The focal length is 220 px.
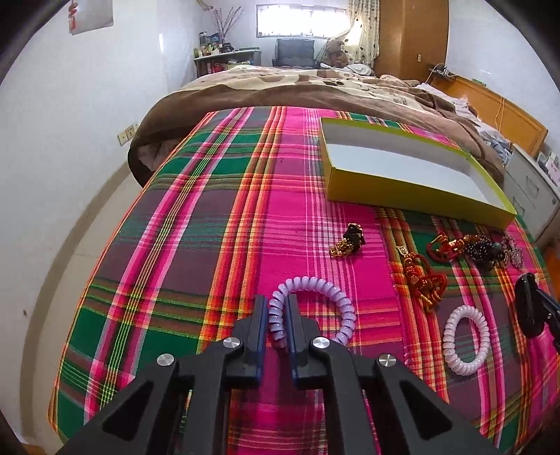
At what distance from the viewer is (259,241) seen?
159 millimetres

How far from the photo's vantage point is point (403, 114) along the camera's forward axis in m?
0.623

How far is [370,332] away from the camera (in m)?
0.116

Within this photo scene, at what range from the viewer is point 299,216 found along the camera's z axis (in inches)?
6.89

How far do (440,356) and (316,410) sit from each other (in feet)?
0.293

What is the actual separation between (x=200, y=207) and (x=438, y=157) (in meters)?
0.350

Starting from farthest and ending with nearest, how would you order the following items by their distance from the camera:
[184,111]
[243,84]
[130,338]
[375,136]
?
[243,84], [184,111], [375,136], [130,338]

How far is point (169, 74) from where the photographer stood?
4.493 ft

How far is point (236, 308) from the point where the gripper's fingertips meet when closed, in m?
0.026

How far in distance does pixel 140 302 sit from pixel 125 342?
31 mm

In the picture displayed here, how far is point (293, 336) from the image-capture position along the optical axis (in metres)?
0.087

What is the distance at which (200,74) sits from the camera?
6.070 ft

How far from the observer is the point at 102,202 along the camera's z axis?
1.033 metres

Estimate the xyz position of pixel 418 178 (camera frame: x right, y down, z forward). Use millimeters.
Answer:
(177, -83, 219)

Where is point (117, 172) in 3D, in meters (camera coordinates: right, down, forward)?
(-1.112, -0.507, 1.126)

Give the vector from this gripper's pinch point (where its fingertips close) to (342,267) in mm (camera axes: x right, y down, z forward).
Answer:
(46, -19, 15)

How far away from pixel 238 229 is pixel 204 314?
7.2 centimetres

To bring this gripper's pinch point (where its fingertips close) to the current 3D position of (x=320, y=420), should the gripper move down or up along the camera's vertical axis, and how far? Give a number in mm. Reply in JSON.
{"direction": "down", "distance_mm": 58}

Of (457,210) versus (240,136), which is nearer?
(457,210)

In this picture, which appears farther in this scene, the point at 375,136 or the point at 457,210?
the point at 375,136

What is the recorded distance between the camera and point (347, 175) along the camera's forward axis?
0.162 m

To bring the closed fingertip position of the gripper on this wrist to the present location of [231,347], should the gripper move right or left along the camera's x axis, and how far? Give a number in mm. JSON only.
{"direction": "left", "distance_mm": 18}

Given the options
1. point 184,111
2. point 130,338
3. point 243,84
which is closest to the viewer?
point 130,338

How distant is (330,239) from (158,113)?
80.5 cm

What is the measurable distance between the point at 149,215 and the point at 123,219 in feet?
0.118

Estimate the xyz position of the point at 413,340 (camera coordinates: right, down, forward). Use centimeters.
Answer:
(8.7, 6.1, 10.8)
